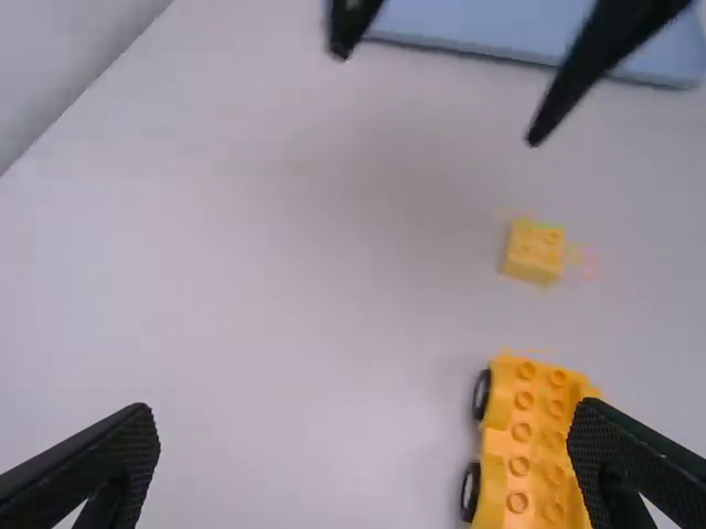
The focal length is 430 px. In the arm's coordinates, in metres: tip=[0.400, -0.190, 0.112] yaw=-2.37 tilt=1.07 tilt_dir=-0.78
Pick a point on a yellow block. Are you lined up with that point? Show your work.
Yellow block: pixel (531, 490)
Where the gripper would land if it went straight down: (375, 504)
Error right in the picture ~ 0.074 m
Error up in the picture ~ 0.002 m
Picture right, in the arm's axes = (cos(yaw), sin(yaw)) = (cos(-2.37), sin(-2.37)) = (-0.717, -0.697)
Picture up, in the arm's axes = (-sin(yaw), cos(yaw)) = (0.697, -0.717)
Move = error right * picture right + error up * picture up = 0.074 * (-0.717, -0.697) + 0.002 * (0.697, -0.717) = (-0.052, -0.053) m
Target = tip + move = (0.400, -0.190) + (-0.052, -0.053) = (0.348, -0.243) m
Length of the move = sqrt((-0.052)**2 + (-0.053)**2) = 0.074 m
Lined up (within 0.02 m)? 0.074 >= 0.02, so no
